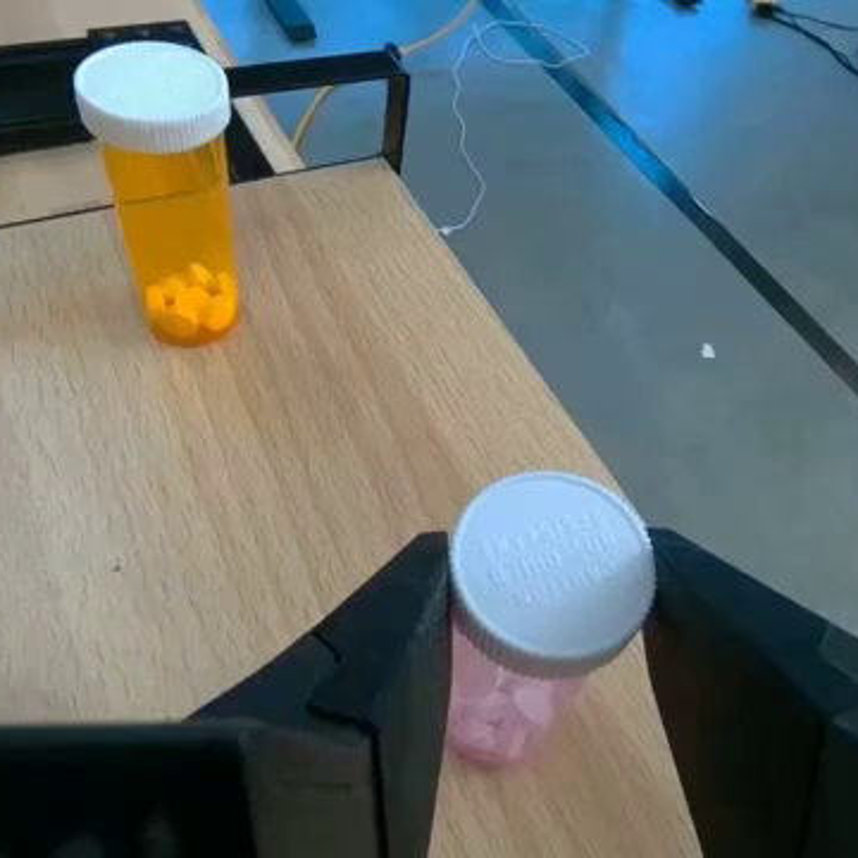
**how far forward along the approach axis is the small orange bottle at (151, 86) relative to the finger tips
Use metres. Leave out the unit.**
0.054

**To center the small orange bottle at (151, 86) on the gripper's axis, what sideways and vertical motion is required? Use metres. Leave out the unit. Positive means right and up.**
(-0.070, 0.065)

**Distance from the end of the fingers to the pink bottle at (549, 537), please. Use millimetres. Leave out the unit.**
11

